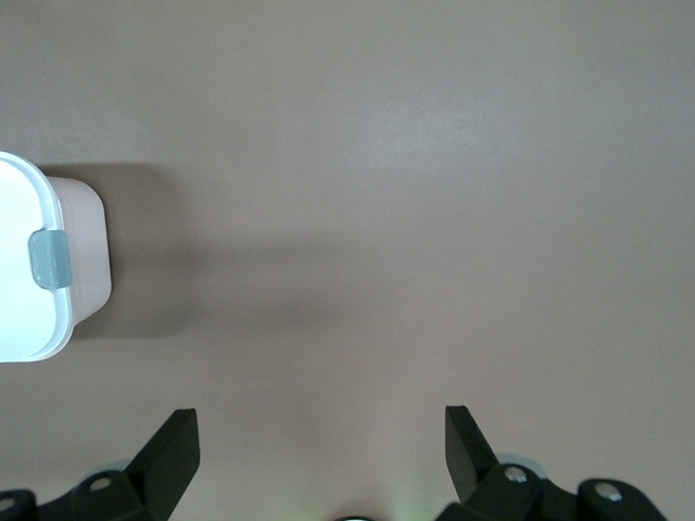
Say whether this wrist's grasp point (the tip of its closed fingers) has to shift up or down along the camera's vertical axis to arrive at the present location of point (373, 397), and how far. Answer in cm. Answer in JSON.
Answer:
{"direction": "down", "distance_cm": 14.9}

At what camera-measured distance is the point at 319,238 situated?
60.4 centimetres

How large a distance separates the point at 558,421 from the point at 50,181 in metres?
0.766

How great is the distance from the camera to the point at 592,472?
0.664 meters

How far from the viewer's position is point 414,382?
25.26 inches

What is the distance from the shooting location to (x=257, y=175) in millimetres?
588

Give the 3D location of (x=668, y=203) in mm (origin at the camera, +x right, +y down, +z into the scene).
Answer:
(448, -83, 586)

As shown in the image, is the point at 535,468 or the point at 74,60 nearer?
the point at 74,60

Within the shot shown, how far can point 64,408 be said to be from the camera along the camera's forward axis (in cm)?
65.9

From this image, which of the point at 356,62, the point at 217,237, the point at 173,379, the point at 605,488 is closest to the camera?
the point at 605,488

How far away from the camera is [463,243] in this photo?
0.602 metres

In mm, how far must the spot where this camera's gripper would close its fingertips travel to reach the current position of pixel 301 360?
487

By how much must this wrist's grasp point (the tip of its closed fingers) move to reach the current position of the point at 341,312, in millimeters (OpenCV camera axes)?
(-2, 14, 459)

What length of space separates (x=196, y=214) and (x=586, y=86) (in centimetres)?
56.6

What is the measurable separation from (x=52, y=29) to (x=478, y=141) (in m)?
0.593

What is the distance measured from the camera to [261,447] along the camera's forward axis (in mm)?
666

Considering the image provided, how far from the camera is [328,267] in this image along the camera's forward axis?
2.005 feet

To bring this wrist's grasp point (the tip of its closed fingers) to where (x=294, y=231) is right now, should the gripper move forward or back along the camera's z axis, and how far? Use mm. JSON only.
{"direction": "forward", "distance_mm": 438}

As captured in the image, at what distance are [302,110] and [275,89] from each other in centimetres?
4.5

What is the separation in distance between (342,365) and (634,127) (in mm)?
530

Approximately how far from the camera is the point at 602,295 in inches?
24.08

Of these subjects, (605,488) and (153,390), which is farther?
(153,390)

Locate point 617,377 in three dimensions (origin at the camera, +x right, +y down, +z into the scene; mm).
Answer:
(407, 175, 634)

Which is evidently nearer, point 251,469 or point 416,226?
point 416,226

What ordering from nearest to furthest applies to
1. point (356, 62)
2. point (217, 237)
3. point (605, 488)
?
point (605, 488) → point (356, 62) → point (217, 237)

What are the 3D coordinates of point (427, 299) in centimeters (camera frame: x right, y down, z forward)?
(11.3, 5.4, 61.7)

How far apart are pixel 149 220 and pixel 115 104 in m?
0.164
